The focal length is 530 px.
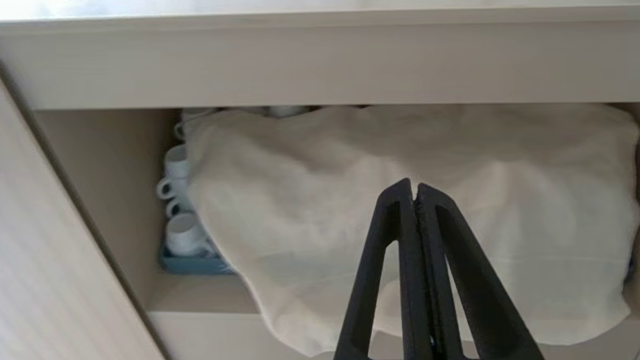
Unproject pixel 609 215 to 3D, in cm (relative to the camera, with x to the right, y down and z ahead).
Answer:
(44.5, 5.3, 77.3)

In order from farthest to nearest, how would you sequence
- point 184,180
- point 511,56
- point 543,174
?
point 184,180, point 543,174, point 511,56

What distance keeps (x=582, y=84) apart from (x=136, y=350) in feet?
2.817

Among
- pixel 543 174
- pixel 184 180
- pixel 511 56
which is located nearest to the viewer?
pixel 511 56

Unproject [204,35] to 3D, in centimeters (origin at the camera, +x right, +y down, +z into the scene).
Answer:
(-11.8, -15.0, 57.5)

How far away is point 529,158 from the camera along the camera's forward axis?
76.9cm

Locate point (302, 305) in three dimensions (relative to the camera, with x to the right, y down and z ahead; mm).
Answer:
(-28, 206, 871)

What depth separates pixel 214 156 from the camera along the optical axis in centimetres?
91.3

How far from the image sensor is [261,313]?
881 millimetres

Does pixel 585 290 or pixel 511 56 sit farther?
pixel 585 290

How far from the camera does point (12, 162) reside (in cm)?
72.0

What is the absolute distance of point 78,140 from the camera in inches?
30.03

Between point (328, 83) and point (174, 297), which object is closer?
point (328, 83)

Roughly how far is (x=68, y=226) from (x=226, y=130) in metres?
0.285

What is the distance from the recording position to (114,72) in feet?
2.039

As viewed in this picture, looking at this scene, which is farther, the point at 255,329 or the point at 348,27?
the point at 255,329

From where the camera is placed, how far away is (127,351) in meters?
0.986

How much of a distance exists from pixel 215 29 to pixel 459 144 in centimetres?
41.4

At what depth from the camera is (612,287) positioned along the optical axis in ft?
2.572

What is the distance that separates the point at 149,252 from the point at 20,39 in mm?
428

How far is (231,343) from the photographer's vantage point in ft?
3.088

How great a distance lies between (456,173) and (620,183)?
258 millimetres

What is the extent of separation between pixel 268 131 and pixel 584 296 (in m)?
0.581
